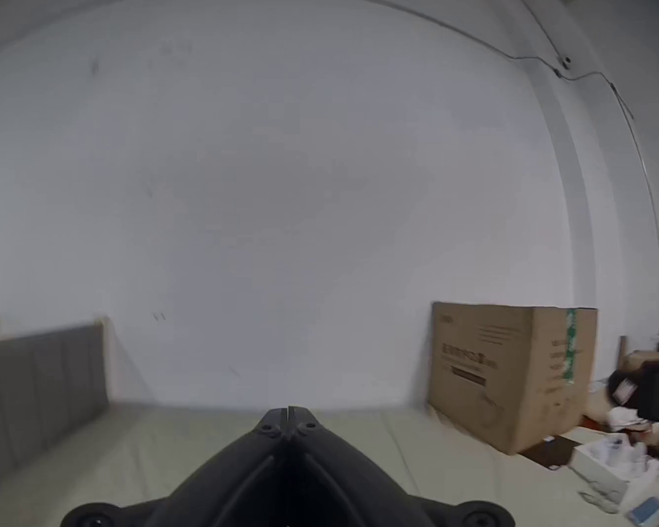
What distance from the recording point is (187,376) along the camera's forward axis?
40.38 inches

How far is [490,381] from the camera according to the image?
875mm

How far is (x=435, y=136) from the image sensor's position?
1.438 meters

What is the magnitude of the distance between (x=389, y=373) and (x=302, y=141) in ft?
3.795

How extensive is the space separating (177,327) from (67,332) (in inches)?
18.52

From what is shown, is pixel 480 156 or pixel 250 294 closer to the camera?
pixel 250 294

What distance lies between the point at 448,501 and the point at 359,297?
87.8 centimetres

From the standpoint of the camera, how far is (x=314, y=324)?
1.178m

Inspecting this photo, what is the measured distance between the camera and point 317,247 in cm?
121.7

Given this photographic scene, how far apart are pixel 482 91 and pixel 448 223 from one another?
115.1 centimetres

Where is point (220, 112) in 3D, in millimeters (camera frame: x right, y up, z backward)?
(-494, 749, -1179)

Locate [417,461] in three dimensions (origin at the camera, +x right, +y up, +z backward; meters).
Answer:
(0.295, -0.592, -0.702)

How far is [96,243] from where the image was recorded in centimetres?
98.3

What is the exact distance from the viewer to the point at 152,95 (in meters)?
1.107

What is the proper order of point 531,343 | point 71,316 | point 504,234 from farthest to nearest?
1. point 504,234
2. point 71,316
3. point 531,343

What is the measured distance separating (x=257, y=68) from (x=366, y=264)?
1.168m

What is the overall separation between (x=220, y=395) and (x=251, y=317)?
0.373 metres

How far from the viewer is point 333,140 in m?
1.291

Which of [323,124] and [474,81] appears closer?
[323,124]

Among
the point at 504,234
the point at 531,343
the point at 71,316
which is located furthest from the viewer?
the point at 504,234

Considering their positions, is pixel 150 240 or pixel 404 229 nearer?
pixel 150 240

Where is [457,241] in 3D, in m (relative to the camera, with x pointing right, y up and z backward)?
(0.673, 0.127, -1.396)

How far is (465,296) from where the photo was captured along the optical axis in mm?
1378
